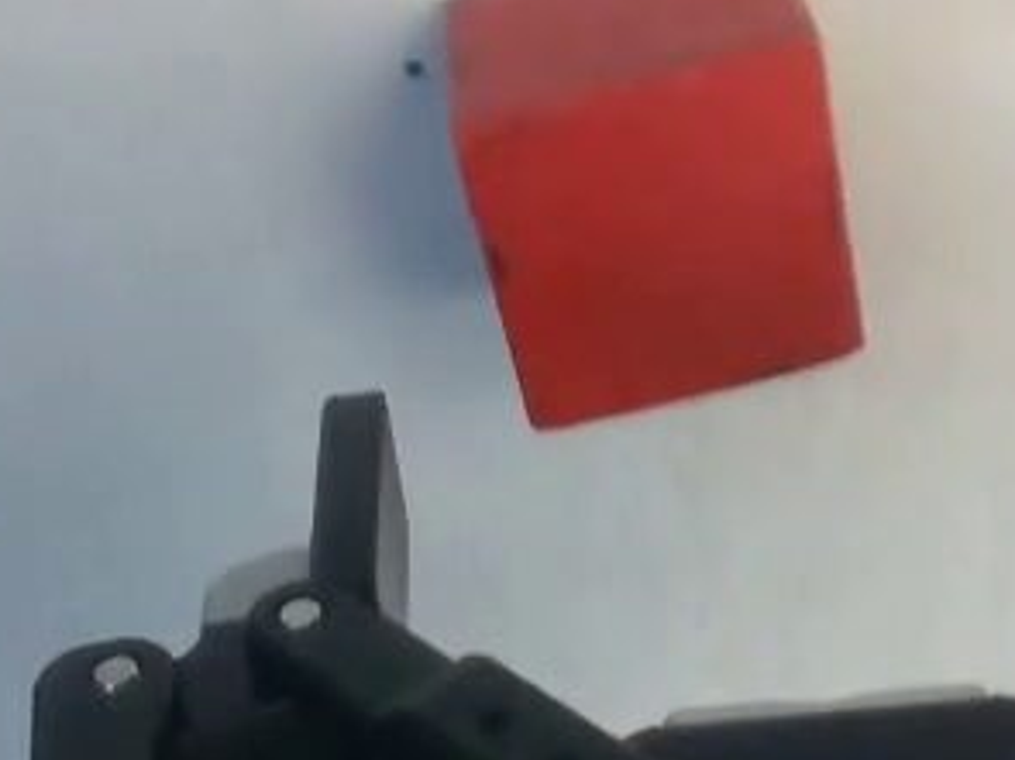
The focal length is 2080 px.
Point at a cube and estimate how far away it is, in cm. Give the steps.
Location: (645, 166)
Edge pixels: (473, 219), (830, 130)
Apparent span = sqrt((830 - 473)^2 + (219 - 130)^2) = 368 px
Physical span: about 4.9 cm
Distance from the camera = focal length * physical span / apparent span = 2080 * 4.9 / 368 = 27.7 cm
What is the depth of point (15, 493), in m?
0.367
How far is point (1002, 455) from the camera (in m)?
0.369
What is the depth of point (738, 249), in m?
0.287
